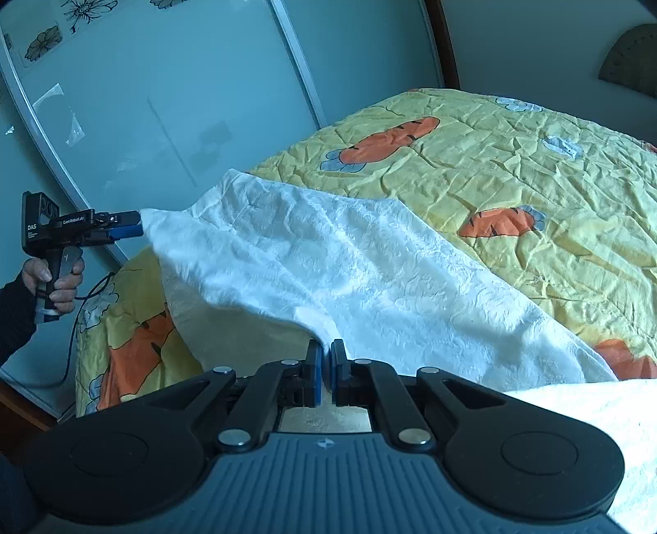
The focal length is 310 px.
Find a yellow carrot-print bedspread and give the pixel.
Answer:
(513,164)

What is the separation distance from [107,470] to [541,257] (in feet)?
0.977

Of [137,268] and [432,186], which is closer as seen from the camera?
[432,186]

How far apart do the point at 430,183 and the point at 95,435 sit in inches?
14.65

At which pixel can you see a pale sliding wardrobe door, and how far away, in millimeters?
(185, 103), 665 millimeters

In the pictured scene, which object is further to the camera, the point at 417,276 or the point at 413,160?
the point at 413,160

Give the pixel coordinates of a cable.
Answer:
[72, 337]

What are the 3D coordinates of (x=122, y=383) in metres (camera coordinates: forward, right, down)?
(0.263, -0.217, 0.115)

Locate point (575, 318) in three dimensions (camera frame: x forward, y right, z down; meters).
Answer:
(0.171, 0.184, 0.032)

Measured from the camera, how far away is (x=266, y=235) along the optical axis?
337 millimetres

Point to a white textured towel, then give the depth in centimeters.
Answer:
(349, 263), 27.7 centimeters

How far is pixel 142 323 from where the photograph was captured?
318 millimetres

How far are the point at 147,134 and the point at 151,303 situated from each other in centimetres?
56.1

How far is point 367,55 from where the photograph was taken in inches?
36.52

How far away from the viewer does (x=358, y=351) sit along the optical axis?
0.690 feet

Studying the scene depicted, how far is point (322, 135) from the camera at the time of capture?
21.18 inches

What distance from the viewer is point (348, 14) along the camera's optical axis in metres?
0.802

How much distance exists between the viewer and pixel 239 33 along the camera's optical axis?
64.1 centimetres

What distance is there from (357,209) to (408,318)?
0.141 metres

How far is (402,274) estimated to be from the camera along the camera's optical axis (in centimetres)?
24.6

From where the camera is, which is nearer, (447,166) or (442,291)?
(442,291)
